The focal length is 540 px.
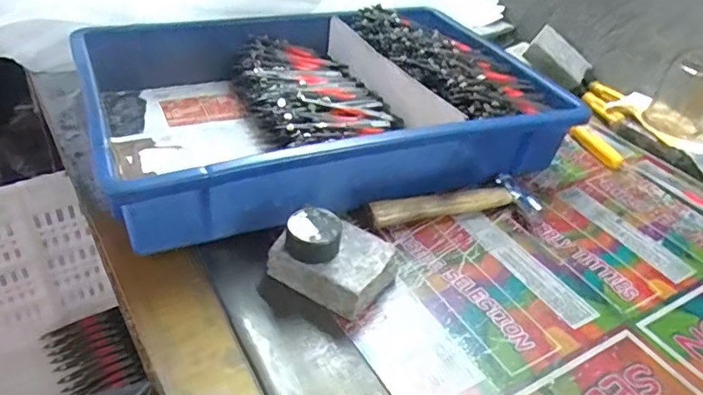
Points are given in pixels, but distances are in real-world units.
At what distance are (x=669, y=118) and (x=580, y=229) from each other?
0.710ft

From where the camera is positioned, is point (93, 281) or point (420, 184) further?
point (93, 281)

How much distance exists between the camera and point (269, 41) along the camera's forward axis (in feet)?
1.89

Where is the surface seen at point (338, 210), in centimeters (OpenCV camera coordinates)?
(-1.2, 1.1, 45.1)

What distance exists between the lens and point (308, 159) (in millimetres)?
386

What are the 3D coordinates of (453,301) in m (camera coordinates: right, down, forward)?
(0.074, 0.076, 0.395)

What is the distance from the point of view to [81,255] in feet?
2.33

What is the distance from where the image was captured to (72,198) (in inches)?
25.47

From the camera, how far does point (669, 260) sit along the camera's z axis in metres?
0.46

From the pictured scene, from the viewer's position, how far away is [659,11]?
0.63m

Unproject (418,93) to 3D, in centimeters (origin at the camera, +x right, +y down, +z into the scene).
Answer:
(6.2, -9.7, 50.2)

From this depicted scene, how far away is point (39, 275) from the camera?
69.7cm

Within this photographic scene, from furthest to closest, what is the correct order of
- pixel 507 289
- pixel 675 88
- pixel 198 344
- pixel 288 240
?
pixel 675 88, pixel 507 289, pixel 288 240, pixel 198 344

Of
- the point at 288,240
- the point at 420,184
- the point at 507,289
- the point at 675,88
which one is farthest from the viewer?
the point at 675,88

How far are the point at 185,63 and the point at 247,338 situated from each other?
0.35 m

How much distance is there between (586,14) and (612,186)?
291 mm

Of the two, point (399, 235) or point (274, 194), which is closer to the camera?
point (274, 194)

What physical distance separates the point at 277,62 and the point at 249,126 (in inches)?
3.24

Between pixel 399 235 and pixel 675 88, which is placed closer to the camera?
pixel 399 235

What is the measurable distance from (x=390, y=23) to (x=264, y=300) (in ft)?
1.13

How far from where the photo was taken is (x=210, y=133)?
20.65 inches

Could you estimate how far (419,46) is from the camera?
0.52m

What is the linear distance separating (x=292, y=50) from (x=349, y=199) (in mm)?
224
